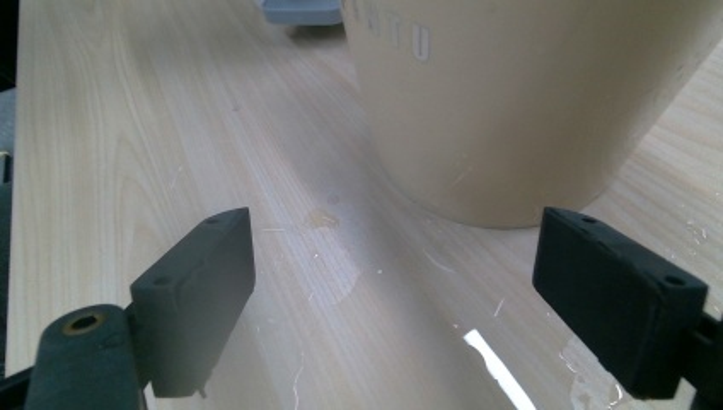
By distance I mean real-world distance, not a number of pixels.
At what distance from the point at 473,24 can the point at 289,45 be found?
0.741ft

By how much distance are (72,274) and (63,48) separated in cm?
25.3

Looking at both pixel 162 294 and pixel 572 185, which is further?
pixel 572 185

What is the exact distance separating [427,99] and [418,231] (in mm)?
74

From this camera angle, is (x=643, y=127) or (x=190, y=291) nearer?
(x=190, y=291)

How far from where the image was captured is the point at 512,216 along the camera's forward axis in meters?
0.169

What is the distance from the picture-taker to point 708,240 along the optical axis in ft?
0.539

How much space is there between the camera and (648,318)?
0.215 feet

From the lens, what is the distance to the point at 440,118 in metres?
0.134

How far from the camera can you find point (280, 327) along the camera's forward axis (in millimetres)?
166

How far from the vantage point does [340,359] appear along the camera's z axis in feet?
0.509

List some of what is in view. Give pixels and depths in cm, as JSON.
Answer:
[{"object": "pot", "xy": [512, 103], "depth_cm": 11.5}]

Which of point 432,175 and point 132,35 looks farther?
point 132,35

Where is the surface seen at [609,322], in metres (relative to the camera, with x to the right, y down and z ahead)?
(0.050, 0.024, 0.074)

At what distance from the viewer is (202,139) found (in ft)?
0.795

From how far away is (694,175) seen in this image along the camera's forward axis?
0.601 ft

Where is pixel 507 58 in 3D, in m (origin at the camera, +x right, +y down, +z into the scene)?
(0.040, -0.040, 0.102)

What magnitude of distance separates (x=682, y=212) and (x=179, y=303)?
0.213 metres
